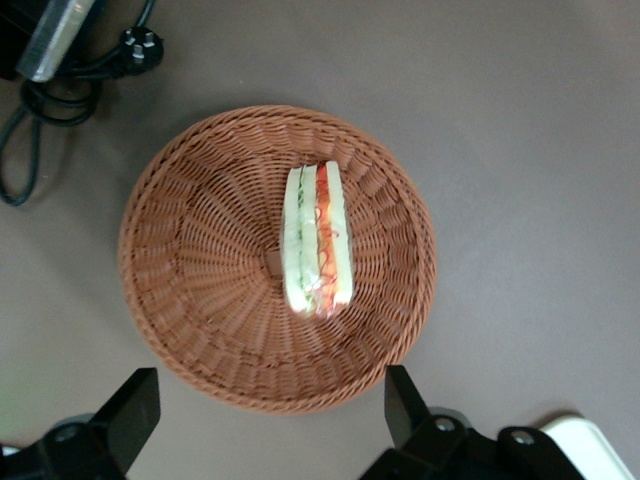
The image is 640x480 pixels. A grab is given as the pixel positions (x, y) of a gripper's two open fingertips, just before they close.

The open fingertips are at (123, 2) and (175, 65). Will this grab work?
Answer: Yes

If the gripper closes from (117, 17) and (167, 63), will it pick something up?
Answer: Yes

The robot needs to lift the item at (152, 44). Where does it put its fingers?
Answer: [[128, 19], [157, 66]]

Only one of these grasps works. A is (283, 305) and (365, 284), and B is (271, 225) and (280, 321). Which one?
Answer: A

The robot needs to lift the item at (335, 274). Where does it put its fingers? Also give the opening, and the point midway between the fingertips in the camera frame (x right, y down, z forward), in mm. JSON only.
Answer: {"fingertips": [[270, 271], [365, 264]], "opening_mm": 75, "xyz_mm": [-4, 18, 305]}

